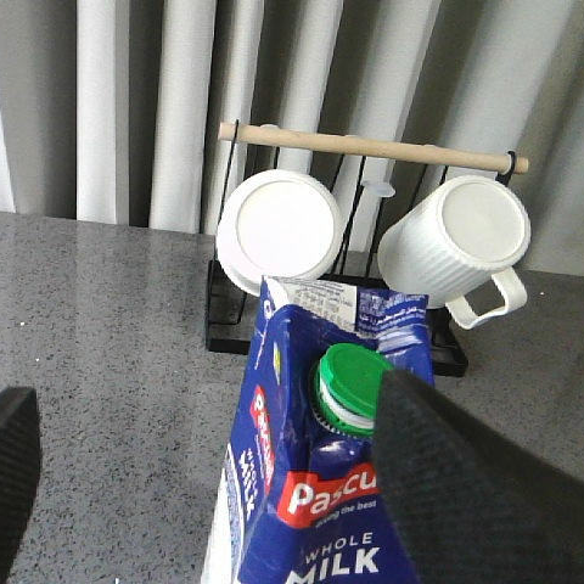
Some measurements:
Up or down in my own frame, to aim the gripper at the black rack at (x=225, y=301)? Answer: In the gripper's own frame, pointing straight at the black rack at (x=225, y=301) requires the gripper to move down.
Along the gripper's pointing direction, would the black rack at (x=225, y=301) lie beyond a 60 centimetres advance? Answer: No.
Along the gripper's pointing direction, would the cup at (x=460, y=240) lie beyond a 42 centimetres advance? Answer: No.
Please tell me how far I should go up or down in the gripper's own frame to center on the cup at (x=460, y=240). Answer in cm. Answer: In the gripper's own frame, the vertical correction needed to align with the cup at (x=460, y=240) is 5.8 centimetres down.
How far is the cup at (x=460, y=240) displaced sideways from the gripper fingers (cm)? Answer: 17.2 centimetres right to line up with the cup at (x=460, y=240).
